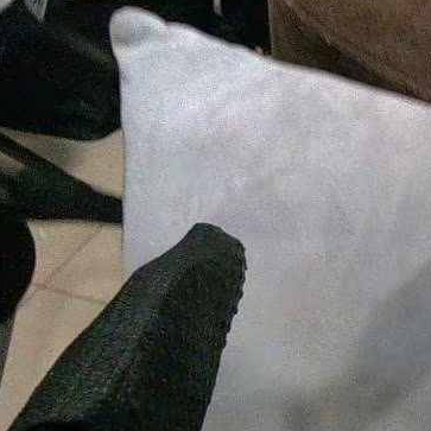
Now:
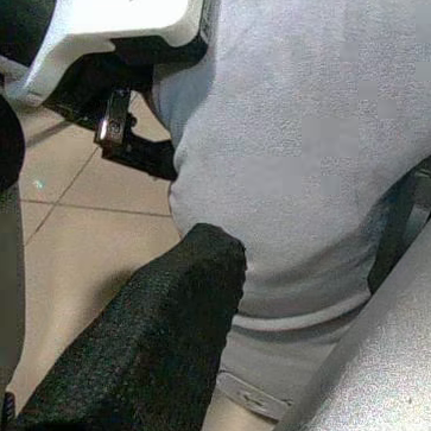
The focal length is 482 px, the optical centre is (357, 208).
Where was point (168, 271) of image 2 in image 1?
on the gripper
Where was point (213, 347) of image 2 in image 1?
on the gripper
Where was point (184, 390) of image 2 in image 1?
on the gripper
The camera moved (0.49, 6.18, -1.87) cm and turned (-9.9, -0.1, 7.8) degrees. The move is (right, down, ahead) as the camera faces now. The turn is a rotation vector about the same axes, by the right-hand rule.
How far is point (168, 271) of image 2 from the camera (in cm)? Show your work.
Match in image 1: it moves with the camera, so can't triangulate
Estimated depth: about 7.7 cm
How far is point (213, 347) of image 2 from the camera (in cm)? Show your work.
Match in image 1: it moves with the camera, so can't triangulate
Estimated depth: about 8.6 cm
